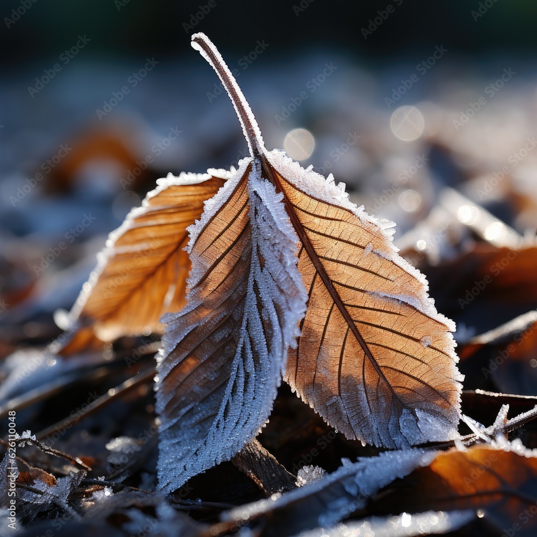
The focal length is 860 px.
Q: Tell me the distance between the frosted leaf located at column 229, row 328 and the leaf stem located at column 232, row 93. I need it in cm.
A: Approximately 4.3 cm.
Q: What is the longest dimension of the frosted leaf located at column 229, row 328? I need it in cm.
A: Approximately 6.0 cm.
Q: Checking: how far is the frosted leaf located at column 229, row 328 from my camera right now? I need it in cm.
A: Approximately 15.7 cm.
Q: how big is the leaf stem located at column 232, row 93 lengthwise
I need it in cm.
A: Approximately 2.5 cm.
